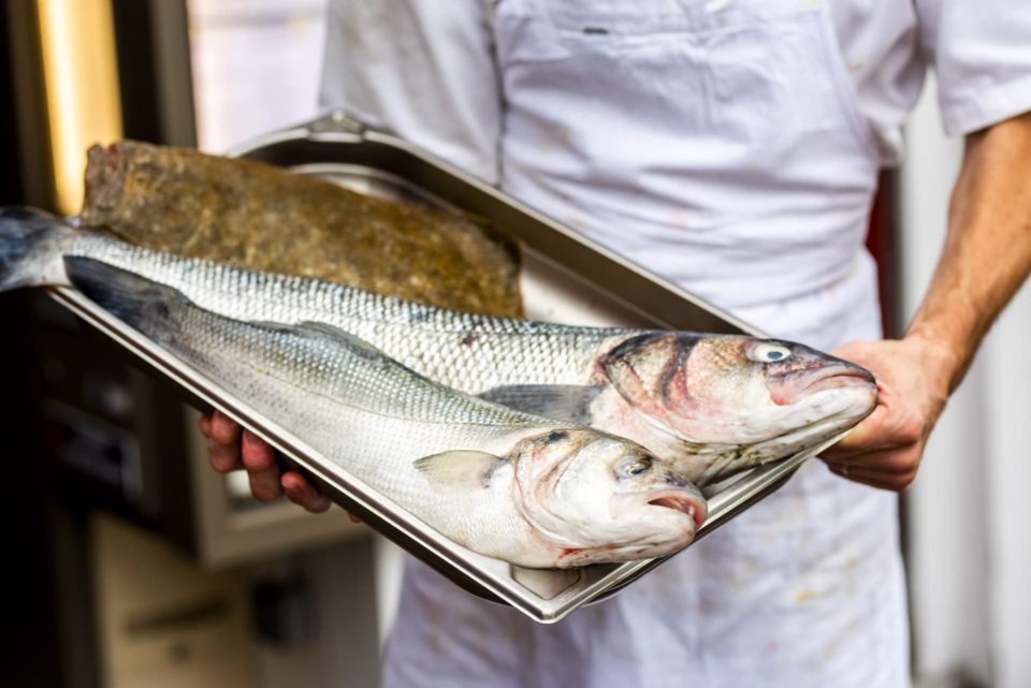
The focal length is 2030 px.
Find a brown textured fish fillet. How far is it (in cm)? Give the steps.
Location: (298, 228)
Opposite edges: (88, 179), (517, 279)
Span in pixels = sqrt((517 - 88)^2 + (279 - 179)^2) = 441 px
Physical span ≈ 30.0 cm
Depth = focal length * physical span / span in pixels = 2030 * 30.0 / 441 = 138.1 cm
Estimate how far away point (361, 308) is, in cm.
127.7
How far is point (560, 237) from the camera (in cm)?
132.4
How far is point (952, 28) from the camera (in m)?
1.363
